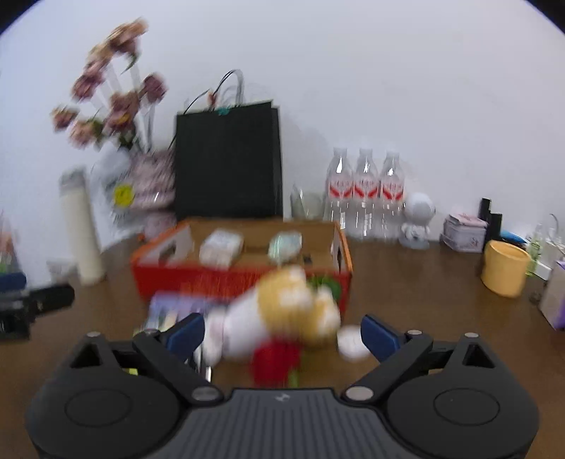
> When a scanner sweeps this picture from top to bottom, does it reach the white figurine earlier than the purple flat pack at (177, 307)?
yes
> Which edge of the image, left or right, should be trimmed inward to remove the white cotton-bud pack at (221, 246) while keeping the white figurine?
left
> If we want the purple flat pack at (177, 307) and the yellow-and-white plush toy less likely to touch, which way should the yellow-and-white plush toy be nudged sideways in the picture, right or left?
right
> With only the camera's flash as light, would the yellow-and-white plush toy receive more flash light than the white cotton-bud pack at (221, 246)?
yes
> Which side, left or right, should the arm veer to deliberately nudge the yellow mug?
right
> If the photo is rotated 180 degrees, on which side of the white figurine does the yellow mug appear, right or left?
left
